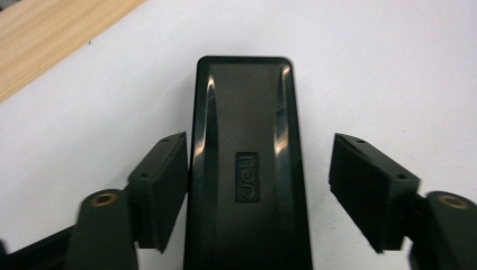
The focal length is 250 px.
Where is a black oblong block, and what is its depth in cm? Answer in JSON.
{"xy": [248, 169], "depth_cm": 10.5}
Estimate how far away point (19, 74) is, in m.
0.156
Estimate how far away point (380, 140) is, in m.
0.145
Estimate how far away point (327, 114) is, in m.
0.150
